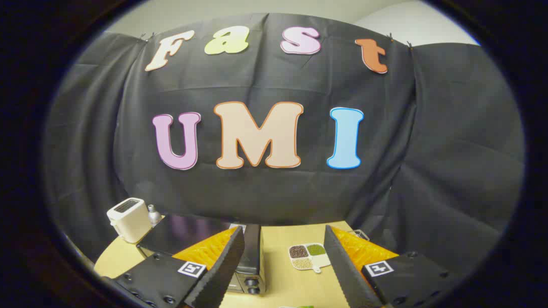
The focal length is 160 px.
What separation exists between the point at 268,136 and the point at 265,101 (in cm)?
16.2

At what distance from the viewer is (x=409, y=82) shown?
620 millimetres

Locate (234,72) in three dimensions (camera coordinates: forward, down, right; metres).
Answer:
(0.620, -0.407, -0.179)

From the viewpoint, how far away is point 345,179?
0.706 meters

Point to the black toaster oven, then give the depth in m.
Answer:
(199, 237), 0.379 m

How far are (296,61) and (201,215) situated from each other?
0.958m

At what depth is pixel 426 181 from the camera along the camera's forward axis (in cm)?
55.1

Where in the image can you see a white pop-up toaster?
(128, 219)

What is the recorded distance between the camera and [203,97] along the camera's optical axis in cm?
63.8

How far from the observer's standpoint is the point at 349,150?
0.679 metres

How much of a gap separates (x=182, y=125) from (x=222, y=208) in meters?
0.480

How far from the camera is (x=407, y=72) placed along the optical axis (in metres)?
0.609

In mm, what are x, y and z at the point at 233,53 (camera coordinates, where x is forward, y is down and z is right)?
(602, -529, -195)

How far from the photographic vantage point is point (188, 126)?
0.660m

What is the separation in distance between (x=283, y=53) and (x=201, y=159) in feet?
2.136

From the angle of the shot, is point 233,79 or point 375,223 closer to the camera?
point 233,79

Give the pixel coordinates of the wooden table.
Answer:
(285,290)

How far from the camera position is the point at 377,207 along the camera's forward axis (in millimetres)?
786

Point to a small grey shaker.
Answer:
(154, 215)

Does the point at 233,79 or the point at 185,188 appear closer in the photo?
the point at 233,79
